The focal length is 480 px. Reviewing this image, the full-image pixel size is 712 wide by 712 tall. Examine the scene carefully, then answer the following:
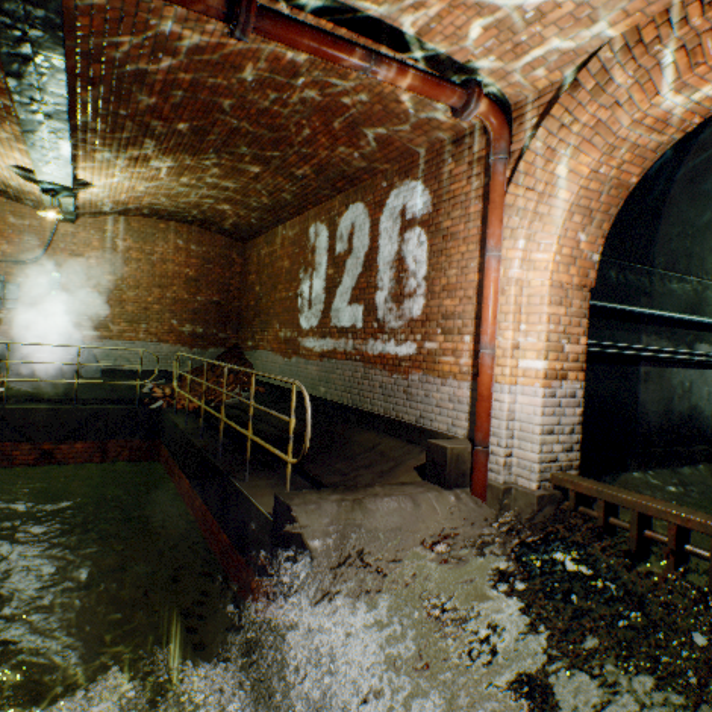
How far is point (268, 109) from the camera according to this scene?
20.7ft

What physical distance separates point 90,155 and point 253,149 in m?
2.66

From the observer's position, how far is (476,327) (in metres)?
5.65

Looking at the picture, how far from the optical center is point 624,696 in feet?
9.79

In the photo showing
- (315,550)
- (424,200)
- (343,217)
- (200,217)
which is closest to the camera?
(315,550)

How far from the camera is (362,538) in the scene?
4.13 meters

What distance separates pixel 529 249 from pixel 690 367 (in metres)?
4.28

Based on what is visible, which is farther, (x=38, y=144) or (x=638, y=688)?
(x=38, y=144)

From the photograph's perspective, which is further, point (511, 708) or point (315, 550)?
point (315, 550)

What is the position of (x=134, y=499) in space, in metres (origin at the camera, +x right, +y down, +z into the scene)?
(-4.98, 3.18, 10.75)

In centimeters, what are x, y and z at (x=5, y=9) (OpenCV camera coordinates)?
(-293, -290, 381)

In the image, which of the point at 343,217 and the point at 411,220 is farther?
the point at 343,217

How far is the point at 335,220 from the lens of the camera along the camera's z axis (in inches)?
350

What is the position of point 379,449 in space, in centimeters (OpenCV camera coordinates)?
(30, 123, 654)

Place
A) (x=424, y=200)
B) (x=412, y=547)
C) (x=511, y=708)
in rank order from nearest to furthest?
(x=511, y=708), (x=412, y=547), (x=424, y=200)

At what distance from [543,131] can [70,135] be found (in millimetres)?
6072

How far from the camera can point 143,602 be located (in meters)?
10.7

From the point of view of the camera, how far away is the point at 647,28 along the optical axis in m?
3.94

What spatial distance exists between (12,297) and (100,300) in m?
1.88

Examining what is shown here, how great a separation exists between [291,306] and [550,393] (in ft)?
21.8

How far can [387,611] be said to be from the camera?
10.9ft

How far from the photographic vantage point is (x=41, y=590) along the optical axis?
32.6 feet

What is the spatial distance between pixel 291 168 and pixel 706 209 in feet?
20.2
